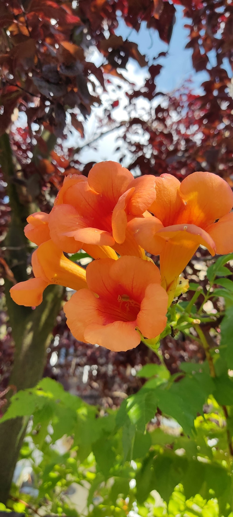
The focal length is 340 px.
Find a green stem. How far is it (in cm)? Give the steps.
Location: (205, 349)
Opposite edges: (197, 324), (215, 376)
Apparent span = √((215 - 197)² + (376 - 324)²) = 55 px
Real span ≈ 3.6 cm
Distance from the camera = focal length · real span / apparent span = 340 · 3.6 / 55 = 22.3 cm
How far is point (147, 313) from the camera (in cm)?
12.1
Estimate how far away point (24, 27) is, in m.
0.245
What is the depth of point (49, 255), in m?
0.147
